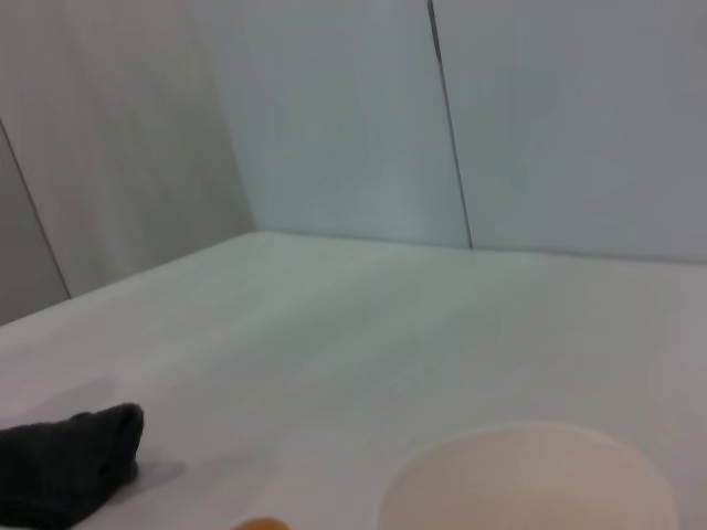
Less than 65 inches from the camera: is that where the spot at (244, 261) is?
Yes
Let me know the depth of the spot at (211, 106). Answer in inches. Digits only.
44.0
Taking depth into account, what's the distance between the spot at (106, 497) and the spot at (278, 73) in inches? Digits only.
21.0
